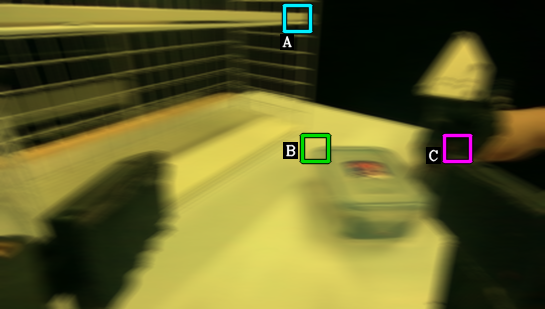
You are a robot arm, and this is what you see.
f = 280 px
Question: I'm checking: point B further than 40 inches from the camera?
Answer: No

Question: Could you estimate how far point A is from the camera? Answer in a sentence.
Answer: It's about 16.1 inches away.

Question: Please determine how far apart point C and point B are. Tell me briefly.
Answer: ~8.1 inches

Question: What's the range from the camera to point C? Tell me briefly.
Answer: Depth: 12.1 inches.

